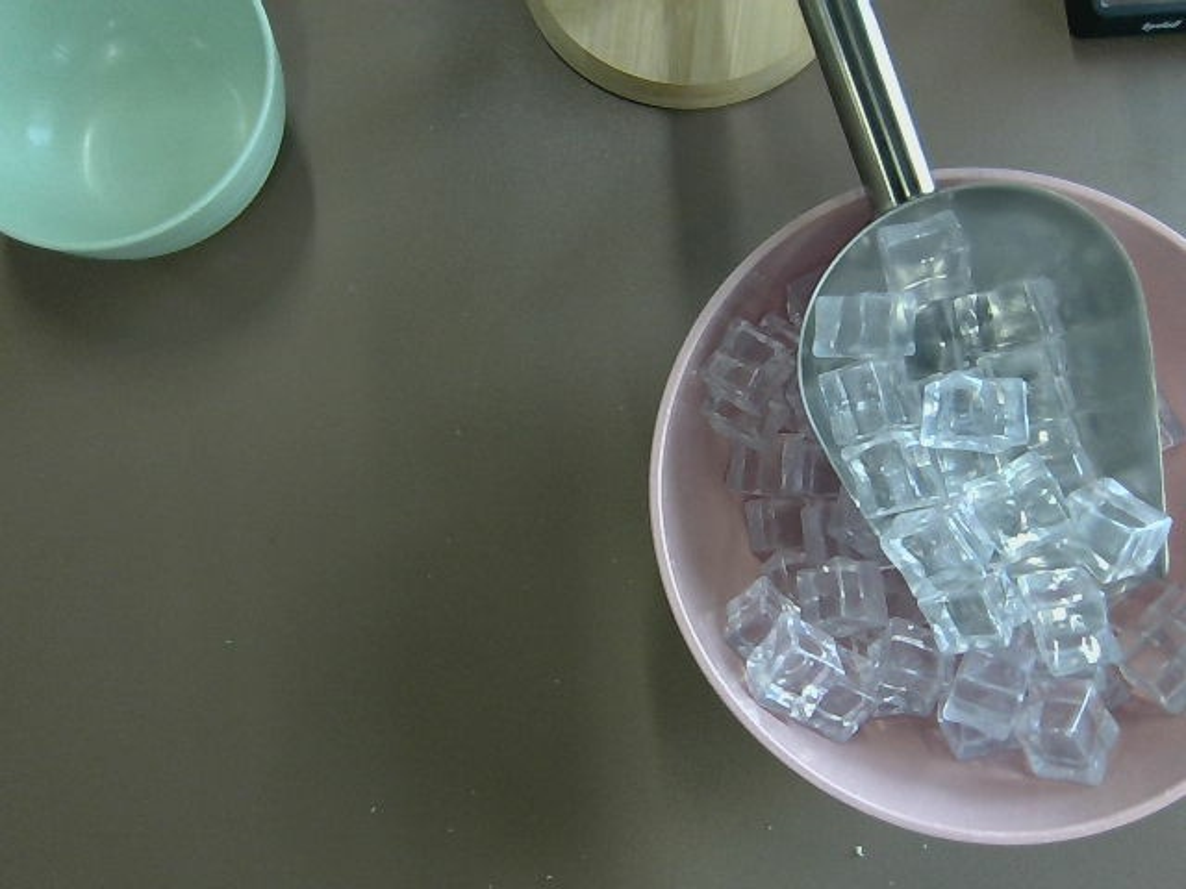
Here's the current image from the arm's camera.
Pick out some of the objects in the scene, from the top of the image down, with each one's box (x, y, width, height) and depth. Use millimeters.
1. light green bowl: [0, 0, 285, 259], 373 mm
2. metal scoop: [799, 0, 365, 509], 259 mm
3. round wooden board: [526, 0, 288, 109], 367 mm
4. pink bowl: [650, 169, 536, 676], 277 mm
5. clear plastic ice cube: [877, 209, 96, 93], 265 mm
6. clear plastic ice cube: [812, 293, 105, 66], 268 mm
7. clear plastic ice cube: [817, 359, 104, 87], 268 mm
8. clear plastic ice cube: [919, 370, 109, 84], 262 mm
9. clear plastic ice cube: [841, 430, 106, 90], 265 mm
10. clear plastic ice cube: [960, 452, 109, 107], 258 mm
11. clear plastic ice cube: [1067, 478, 104, 105], 255 mm
12. clear plastic ice cube: [797, 557, 91, 82], 288 mm
13. clear plastic ice cube: [1016, 567, 101, 109], 257 mm
14. clear plastic ice cube: [725, 576, 70, 81], 290 mm
15. clear plastic ice cube: [745, 611, 100, 109], 274 mm
16. clear plastic ice cube: [869, 619, 85, 98], 285 mm
17. clear plastic ice cube: [940, 645, 94, 96], 266 mm
18. clear plastic ice cube: [1016, 678, 103, 107], 260 mm

